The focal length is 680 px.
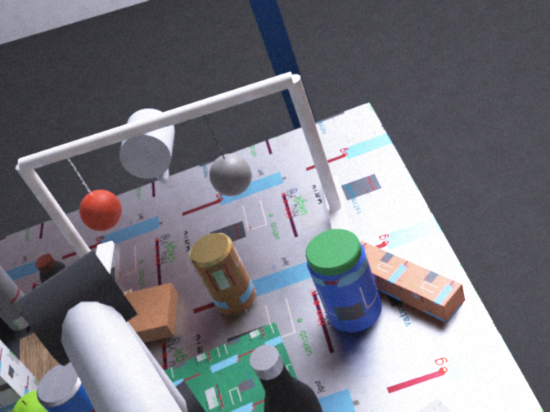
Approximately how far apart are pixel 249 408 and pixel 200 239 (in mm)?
251

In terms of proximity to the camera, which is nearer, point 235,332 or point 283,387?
point 283,387

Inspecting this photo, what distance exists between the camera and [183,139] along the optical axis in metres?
2.62

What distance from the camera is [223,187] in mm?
1038

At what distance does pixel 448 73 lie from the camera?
2.41 meters

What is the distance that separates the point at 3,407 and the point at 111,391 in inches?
24.72

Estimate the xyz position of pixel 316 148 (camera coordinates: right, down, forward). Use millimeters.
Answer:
(62, -87, 1030)

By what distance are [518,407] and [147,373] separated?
51.1 centimetres

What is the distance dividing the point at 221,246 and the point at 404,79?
1666 millimetres

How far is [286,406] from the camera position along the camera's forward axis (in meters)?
0.70

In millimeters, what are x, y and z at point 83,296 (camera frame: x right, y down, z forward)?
(-148, 70, 521)

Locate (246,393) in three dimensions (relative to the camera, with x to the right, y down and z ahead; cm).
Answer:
(-3.8, 25.3, 91.6)

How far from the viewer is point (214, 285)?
987 millimetres

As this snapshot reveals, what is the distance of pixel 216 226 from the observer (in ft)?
3.94

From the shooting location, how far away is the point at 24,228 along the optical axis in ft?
8.23

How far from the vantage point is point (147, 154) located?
1020mm

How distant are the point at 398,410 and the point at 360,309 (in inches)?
5.48

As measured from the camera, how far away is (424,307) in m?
0.93

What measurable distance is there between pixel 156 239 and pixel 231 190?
251mm
